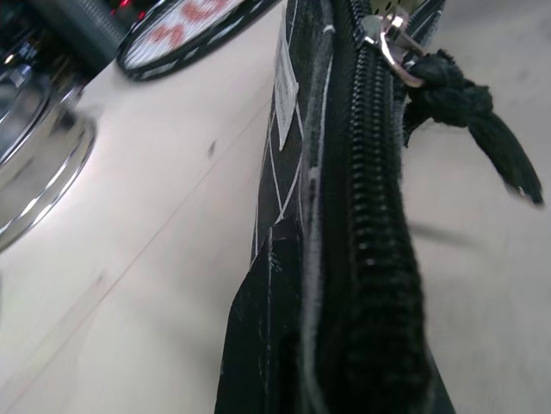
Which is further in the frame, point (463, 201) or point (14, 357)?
point (14, 357)

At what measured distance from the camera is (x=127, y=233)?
23.9 cm

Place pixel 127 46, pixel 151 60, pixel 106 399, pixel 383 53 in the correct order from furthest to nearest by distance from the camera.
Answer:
pixel 127 46
pixel 151 60
pixel 106 399
pixel 383 53

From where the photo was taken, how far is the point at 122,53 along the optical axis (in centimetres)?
45.7

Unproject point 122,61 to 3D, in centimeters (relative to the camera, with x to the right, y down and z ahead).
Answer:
(-20.0, -19.3, 44.2)

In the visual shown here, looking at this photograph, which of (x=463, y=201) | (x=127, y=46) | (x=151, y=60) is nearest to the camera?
(x=463, y=201)

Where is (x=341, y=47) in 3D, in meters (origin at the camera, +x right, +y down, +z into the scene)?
(0.013, -0.033, 0.068)

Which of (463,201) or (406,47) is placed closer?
(406,47)

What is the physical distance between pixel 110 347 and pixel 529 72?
10.11 inches

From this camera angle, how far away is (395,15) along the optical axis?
6.7cm

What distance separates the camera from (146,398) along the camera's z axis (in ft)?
0.503

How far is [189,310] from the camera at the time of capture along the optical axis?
0.173m

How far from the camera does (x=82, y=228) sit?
0.276 meters

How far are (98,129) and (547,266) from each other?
41.9 centimetres

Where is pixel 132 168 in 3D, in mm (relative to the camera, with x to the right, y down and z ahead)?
(-126, -35, 299)

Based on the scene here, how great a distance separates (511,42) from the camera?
178 millimetres

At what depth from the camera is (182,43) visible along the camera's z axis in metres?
0.390

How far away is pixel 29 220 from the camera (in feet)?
1.022

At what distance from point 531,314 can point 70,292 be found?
0.837 ft

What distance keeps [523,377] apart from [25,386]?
0.245m

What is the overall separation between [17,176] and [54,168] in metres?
0.029

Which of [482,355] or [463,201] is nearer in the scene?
[482,355]

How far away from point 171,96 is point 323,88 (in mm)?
319
